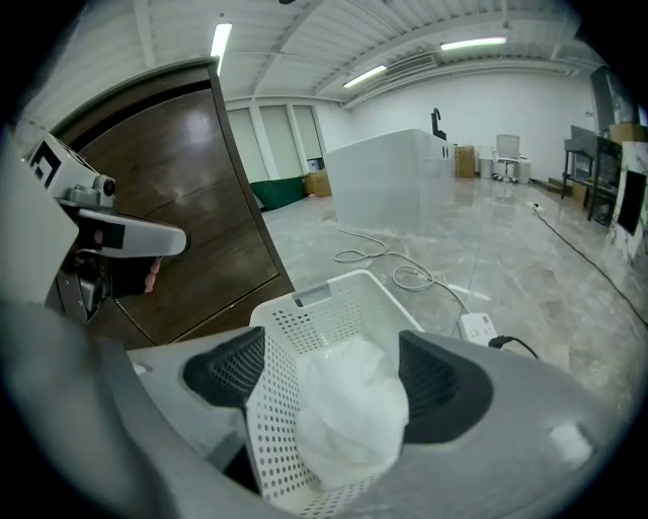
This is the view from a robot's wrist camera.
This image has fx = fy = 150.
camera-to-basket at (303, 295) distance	0.316m
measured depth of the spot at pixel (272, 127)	3.216m
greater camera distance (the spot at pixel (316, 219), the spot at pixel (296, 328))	the spot at pixel (316, 219)
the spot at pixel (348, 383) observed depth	0.295m
